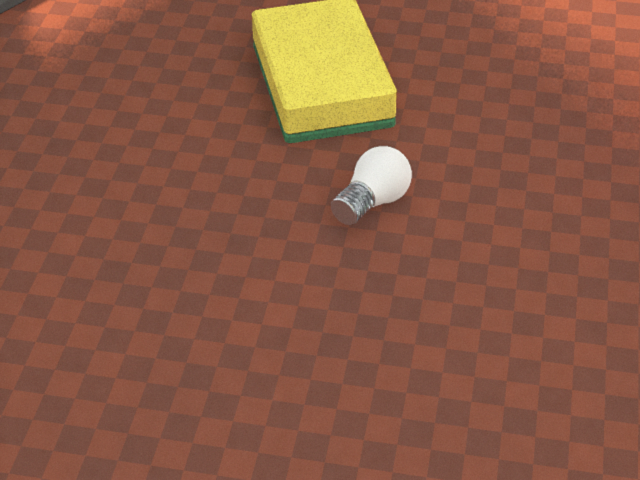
**Question:** Pick the farther one: point (x=238, y=57) or the bulb located at (x=373, y=184).
**Answer:** Point (x=238, y=57) is more distant.

**Question:** What distance separates the sponge located at (x=323, y=70) from the camera?
**Answer:** The camera is 70.1 centimeters from the sponge located at (x=323, y=70).

**Question:** Tell me: point (x=255, y=26) or point (x=346, y=465), which is nearer the camera?
**Answer:** It looks like point (x=346, y=465) is nearer.

**Question:** Estimate depth: point (x=372, y=78).
**Answer:** Maybe 69.5 centimeters.

